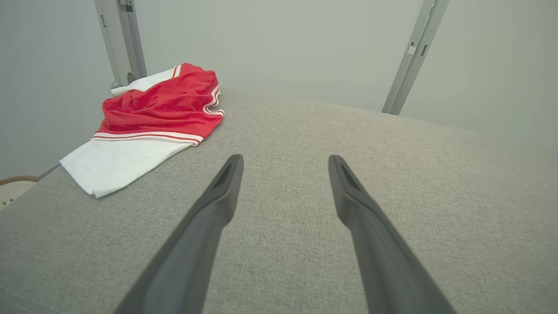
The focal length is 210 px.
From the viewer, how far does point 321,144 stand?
32.3cm

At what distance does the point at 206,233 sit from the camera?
68 millimetres

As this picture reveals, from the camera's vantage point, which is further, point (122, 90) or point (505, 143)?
point (505, 143)

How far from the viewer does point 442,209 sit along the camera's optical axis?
24.1 centimetres

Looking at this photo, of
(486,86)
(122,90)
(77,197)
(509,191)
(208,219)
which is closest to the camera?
(208,219)

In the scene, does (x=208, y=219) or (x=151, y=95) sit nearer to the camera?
(x=208, y=219)

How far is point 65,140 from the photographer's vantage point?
0.62 m

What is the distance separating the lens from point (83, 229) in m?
0.19

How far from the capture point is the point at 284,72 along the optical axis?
0.79 metres

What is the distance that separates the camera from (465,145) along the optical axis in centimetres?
38.0

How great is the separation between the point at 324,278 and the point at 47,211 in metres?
0.28

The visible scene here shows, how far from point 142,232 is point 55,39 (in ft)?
2.26

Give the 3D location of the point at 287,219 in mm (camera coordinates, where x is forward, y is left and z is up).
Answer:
(217, -9, -71)

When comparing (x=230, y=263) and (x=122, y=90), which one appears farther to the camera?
(x=122, y=90)

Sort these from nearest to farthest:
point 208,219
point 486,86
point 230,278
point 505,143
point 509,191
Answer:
point 208,219, point 230,278, point 509,191, point 505,143, point 486,86

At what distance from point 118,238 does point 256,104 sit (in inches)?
12.44

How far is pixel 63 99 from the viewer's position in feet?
1.92

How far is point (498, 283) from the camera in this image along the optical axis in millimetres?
183

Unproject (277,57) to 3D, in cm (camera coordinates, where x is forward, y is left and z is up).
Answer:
(76.0, 0.4, 33.1)

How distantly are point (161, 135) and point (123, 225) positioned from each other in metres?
0.14

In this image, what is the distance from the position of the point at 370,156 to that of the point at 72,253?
1.158 feet

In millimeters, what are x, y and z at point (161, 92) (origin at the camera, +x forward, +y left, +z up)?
(354, 196, 97)

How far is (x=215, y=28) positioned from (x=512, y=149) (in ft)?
2.88
